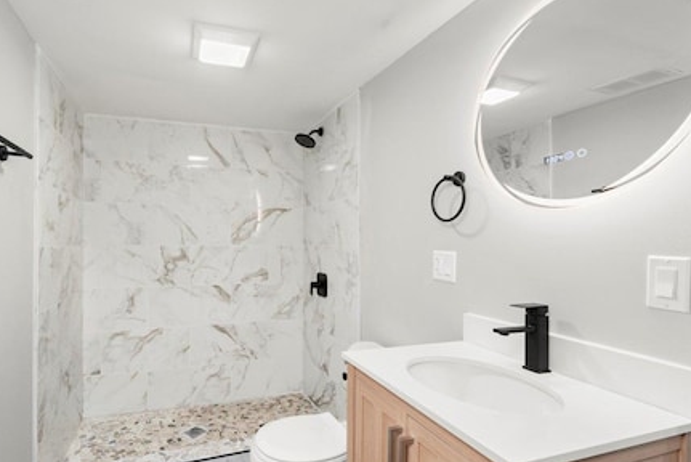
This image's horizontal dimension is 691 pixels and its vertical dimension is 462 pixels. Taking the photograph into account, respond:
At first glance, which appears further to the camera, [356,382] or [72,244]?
[72,244]

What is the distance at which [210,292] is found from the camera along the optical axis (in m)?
2.91

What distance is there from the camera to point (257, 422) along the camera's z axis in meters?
2.62

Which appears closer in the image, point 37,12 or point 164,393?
point 37,12

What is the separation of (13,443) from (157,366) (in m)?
1.36

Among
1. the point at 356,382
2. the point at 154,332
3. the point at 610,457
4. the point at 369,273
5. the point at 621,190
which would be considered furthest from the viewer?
the point at 154,332

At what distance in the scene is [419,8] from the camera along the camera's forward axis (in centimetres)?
156

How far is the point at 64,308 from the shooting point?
2022 millimetres

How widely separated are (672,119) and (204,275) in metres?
2.71

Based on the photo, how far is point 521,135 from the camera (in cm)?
137

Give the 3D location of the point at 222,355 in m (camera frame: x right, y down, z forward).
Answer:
(-1.01, 0.99, 2.92)

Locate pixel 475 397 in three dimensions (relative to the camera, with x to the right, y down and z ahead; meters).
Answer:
(0.41, 0.55, 1.34)

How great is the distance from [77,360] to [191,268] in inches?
38.7

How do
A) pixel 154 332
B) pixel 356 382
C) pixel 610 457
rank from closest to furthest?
pixel 610 457
pixel 356 382
pixel 154 332

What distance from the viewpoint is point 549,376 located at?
1.21 m

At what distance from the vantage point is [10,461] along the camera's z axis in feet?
4.41

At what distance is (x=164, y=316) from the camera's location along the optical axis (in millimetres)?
2750

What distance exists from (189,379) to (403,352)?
2.12m

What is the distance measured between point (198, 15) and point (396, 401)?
1.58 metres

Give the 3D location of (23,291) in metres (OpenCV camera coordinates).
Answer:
(-1.40, 0.26, 1.45)

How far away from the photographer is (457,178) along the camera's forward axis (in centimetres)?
157

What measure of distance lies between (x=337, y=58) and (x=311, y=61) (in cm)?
13

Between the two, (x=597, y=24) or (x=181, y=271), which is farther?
(x=181, y=271)
